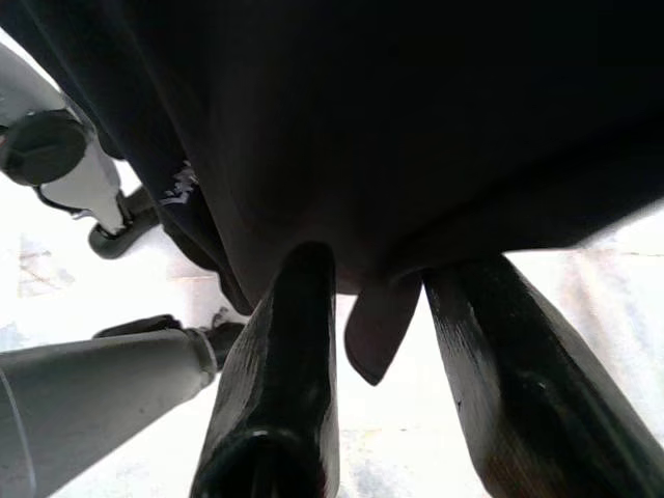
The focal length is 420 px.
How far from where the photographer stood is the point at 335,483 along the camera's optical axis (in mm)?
63

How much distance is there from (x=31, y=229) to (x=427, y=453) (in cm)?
77.6

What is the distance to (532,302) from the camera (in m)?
0.065

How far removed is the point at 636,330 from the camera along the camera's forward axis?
28.64 inches

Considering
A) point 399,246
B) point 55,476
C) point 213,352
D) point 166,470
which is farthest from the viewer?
point 166,470

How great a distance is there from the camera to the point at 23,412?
0.190 meters

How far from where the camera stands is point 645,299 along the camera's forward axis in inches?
28.98

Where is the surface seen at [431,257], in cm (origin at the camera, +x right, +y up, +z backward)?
(1.9, -0.2, -8.0)

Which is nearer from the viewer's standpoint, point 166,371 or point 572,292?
point 166,371

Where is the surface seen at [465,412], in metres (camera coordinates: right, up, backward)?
(0.022, -0.028, -0.070)

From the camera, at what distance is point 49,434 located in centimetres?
20.1

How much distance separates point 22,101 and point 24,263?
0.500m

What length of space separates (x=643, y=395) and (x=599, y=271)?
0.720 ft

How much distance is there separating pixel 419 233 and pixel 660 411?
872mm

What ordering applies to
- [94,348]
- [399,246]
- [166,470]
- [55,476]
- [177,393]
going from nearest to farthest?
[399,246]
[55,476]
[94,348]
[177,393]
[166,470]

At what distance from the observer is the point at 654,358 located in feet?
2.364

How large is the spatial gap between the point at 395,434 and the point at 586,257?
0.459 metres

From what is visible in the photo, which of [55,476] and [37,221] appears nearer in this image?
[55,476]

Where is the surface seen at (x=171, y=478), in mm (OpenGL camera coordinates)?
(-241, -352, -630)

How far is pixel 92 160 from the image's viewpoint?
0.458m

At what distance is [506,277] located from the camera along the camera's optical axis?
6.9 centimetres
